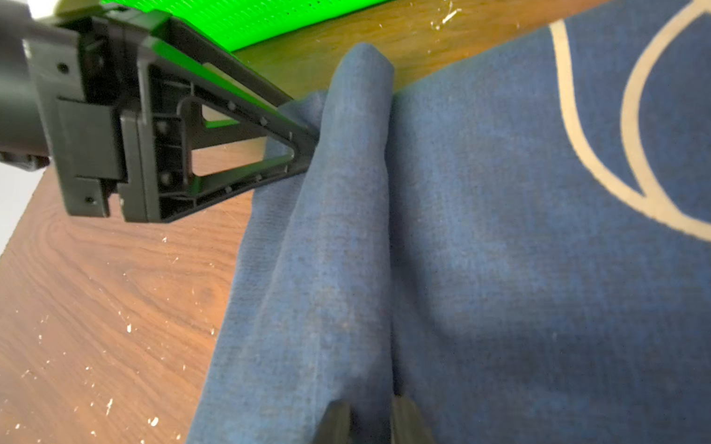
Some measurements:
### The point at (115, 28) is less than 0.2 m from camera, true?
Yep

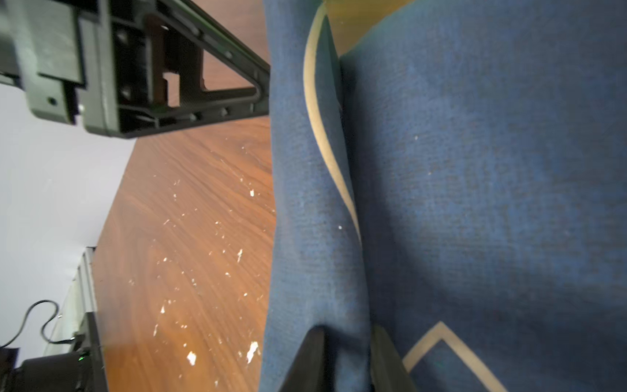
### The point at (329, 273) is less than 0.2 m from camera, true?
Yep

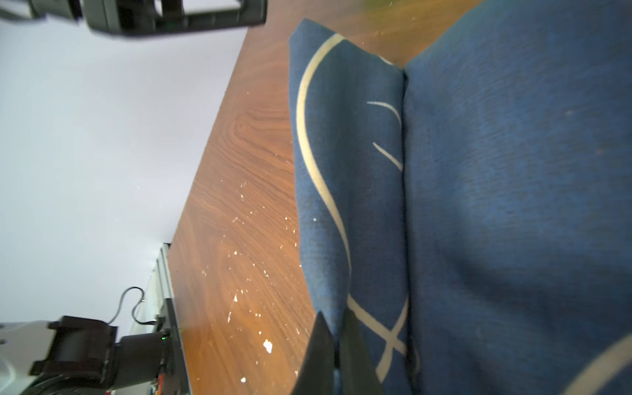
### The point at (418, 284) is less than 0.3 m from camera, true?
Yep

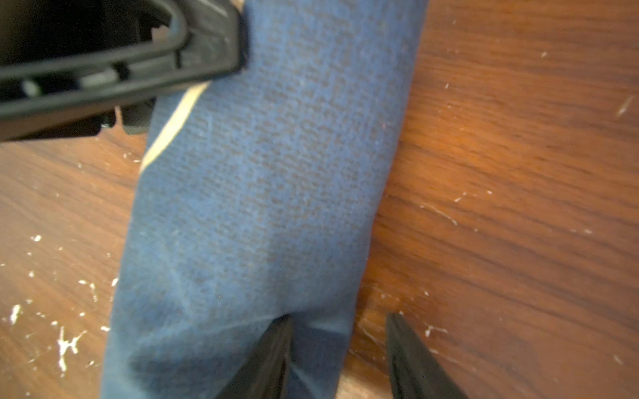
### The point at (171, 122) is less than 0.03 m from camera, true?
Nope

